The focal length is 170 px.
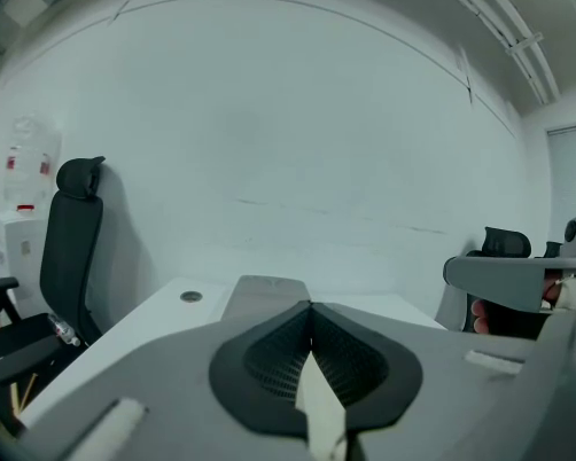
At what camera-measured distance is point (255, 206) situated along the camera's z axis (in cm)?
59.6

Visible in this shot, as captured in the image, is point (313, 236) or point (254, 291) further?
point (313, 236)

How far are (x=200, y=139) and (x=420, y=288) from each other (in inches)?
45.88

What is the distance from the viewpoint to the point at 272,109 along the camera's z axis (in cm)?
55.5

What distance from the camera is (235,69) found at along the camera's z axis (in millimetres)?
519

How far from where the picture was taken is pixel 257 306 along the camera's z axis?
369 millimetres

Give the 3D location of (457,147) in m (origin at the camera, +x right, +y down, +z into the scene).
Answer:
(0.941, -0.467, 0.632)

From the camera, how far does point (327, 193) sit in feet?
1.996

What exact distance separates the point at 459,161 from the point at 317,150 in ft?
2.813

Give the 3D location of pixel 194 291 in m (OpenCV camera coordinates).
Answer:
(-0.303, 0.197, 0.524)

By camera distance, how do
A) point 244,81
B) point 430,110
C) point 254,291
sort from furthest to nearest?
point 430,110 → point 244,81 → point 254,291

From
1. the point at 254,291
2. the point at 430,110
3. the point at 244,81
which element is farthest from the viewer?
the point at 430,110

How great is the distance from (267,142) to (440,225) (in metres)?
0.888

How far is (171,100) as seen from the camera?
0.516 meters

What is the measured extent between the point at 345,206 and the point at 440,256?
61.1 cm

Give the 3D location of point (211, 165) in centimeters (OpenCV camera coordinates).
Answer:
(-27.0, -22.1, 56.7)

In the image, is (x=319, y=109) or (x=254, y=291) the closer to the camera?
(x=254, y=291)

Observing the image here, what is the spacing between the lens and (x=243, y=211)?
23.43 inches

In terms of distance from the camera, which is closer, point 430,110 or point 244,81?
point 244,81

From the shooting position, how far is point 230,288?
59.9 centimetres

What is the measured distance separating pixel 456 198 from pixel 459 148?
313mm

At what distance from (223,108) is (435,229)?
1075 mm

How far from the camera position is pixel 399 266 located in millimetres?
667
